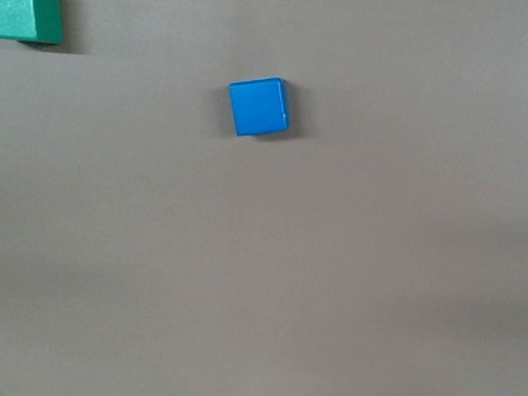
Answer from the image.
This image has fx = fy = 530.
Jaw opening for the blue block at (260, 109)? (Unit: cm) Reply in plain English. To grasp the blue block at (260, 109), the gripper must open about 5.1 centimeters.
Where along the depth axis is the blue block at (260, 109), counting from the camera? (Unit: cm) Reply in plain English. In camera coordinates, the blue block at (260, 109) has a depth of 49.8 centimeters.
